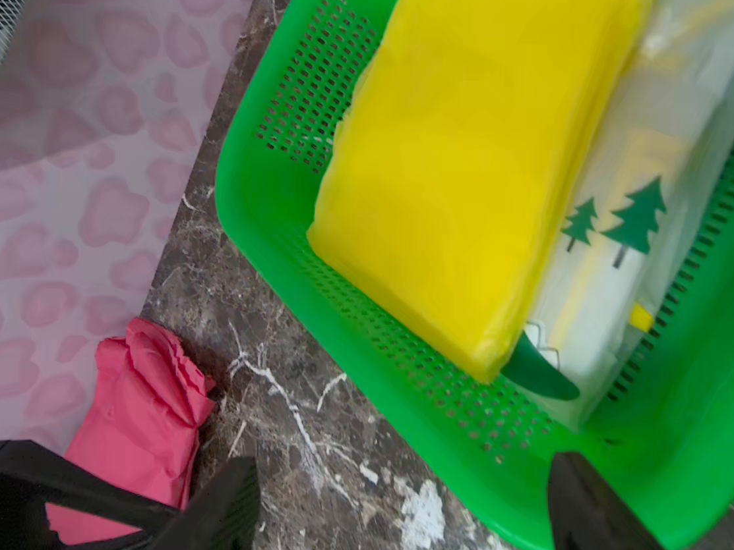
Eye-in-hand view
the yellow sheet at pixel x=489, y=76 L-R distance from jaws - Right 0.051 m.
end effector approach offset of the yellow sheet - 0.195 m.
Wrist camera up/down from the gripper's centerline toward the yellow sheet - Up.
